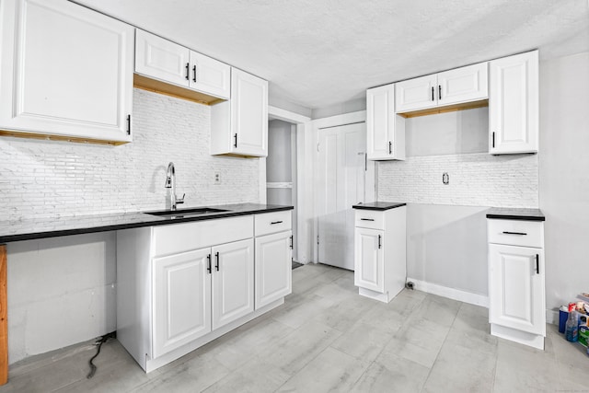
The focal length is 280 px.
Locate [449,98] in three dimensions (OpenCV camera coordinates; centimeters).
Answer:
(151, -96, 269)

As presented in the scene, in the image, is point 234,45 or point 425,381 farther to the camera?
point 234,45

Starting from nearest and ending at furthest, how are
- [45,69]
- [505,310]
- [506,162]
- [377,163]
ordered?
[45,69] → [505,310] → [506,162] → [377,163]

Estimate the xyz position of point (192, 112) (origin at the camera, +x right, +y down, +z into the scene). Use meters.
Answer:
(-0.96, -0.79, 2.61)

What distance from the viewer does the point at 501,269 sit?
7.06 feet

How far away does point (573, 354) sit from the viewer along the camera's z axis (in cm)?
194

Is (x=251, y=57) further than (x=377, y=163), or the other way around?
(x=377, y=163)

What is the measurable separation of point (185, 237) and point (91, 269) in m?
0.82

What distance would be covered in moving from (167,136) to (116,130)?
0.56 m

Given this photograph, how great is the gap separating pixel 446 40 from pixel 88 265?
3232 mm

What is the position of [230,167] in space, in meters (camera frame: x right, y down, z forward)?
(-0.69, -0.31, 2.97)

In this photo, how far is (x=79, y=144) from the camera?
1.95m

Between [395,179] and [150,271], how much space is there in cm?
272

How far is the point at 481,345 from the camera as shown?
6.79ft

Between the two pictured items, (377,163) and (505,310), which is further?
(377,163)

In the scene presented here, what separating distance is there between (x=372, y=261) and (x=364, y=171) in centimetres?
127

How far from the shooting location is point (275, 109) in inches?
141

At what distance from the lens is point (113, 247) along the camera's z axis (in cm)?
215

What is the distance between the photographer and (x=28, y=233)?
1.28 metres

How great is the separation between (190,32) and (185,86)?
15.6 inches

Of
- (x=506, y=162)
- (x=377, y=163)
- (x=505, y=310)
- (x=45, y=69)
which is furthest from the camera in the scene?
(x=377, y=163)

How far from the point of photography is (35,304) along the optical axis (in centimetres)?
182

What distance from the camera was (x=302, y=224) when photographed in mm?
4168
